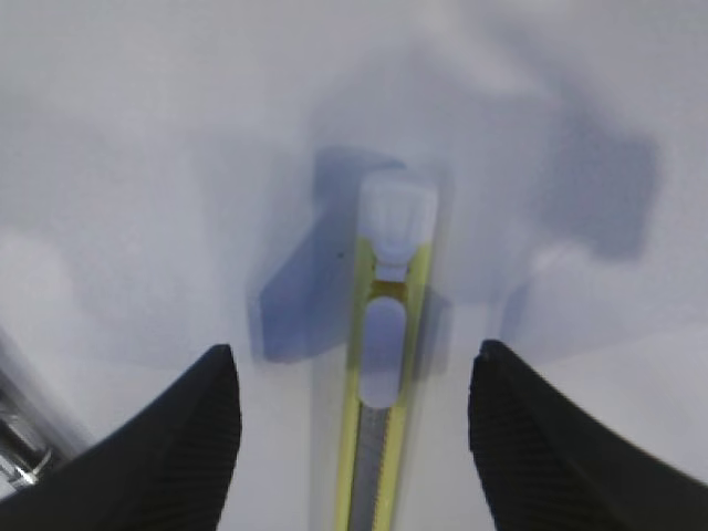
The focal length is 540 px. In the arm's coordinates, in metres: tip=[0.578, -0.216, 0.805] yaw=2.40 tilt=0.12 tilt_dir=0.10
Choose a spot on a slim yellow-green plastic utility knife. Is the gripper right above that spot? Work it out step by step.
Slim yellow-green plastic utility knife: at (396, 199)
Going straight down, the gripper lands at: (351, 358)
Gap right in the picture ≈ 0.008 m
Gap up in the picture ≈ 0.039 m
Picture right, in the arm's axes = (cos(yaw), sin(yaw)) = (cos(2.40), sin(2.40)) = (-0.737, 0.675)
Picture up, in the arm's axes = (-sin(yaw), cos(yaw)) = (-0.675, -0.737)
Move = gap right * picture right + gap up * picture up = 0.008 * (-0.737, 0.675) + 0.039 * (-0.675, -0.737) = (-0.032, -0.023) m
Target = tip + move = (0.578, -0.216) + (-0.032, -0.023) = (0.546, -0.239) m
Distance to move = sqrt((-0.032)^2 + (-0.023)^2) = 0.039 m
Lined up (within 0.02 m)? 0.039 >= 0.02, so no
